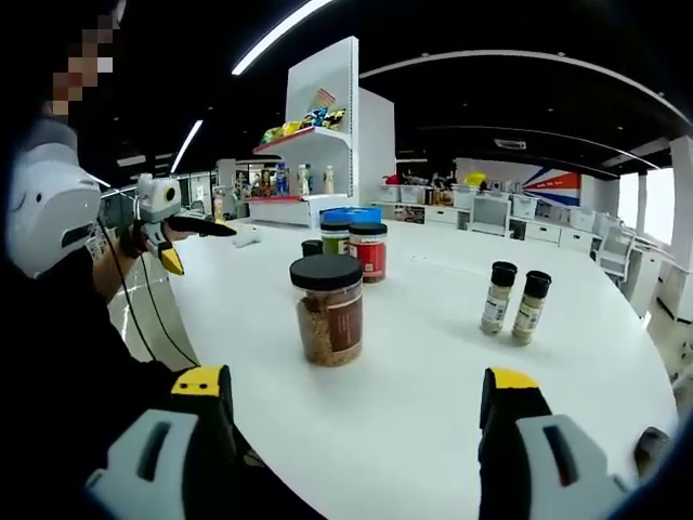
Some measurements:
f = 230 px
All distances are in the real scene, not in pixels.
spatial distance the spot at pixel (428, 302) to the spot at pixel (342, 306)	230 mm
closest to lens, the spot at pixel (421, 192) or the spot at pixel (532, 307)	The spot at pixel (532, 307)
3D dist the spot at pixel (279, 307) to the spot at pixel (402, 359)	246 mm
